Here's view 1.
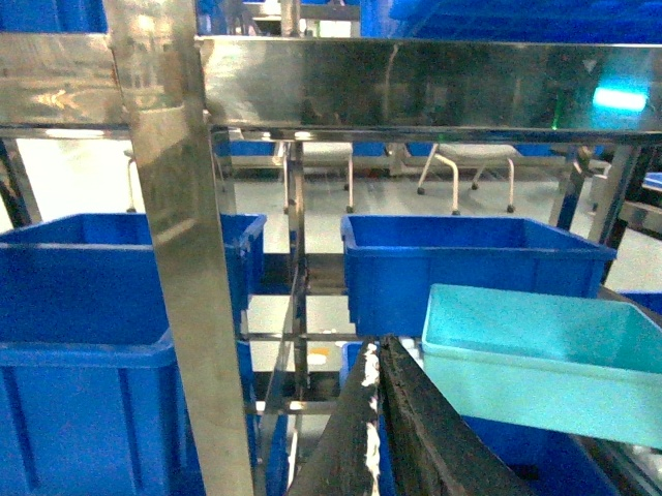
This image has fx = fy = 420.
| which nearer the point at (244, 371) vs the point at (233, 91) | point at (233, 91) |
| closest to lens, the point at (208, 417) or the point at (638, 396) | point at (208, 417) |
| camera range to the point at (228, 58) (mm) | 178 |
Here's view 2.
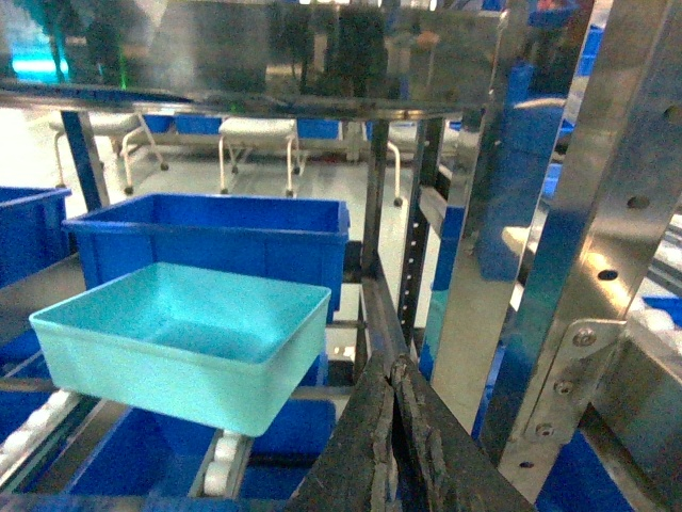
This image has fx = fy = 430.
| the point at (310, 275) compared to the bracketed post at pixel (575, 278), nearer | bracketed post at pixel (575, 278) |
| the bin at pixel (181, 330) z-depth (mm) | 725 |
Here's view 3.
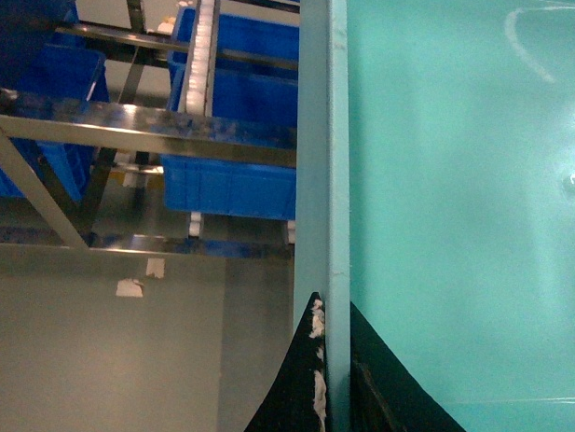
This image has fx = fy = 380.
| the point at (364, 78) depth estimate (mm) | 201 |
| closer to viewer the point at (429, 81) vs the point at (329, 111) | point at (329, 111) |
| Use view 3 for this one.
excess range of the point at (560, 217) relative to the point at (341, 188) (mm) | 122 |
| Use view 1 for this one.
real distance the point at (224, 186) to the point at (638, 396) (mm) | 512 |
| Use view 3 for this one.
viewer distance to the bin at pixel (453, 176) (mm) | 196 |
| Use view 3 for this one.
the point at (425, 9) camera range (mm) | 212 |
